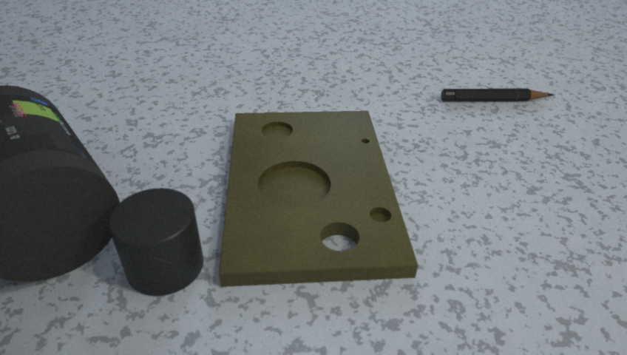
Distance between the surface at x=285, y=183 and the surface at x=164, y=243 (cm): 9.8
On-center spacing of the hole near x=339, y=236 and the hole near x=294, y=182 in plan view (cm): 5.0
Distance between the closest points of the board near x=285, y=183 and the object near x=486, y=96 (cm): 7.1
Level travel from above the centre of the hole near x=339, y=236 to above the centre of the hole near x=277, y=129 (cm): 10.8
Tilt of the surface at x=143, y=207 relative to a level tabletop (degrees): 0
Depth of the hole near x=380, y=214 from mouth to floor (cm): 0.5
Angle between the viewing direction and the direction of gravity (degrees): 51
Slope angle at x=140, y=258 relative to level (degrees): 90
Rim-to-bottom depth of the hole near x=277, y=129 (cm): 0.4
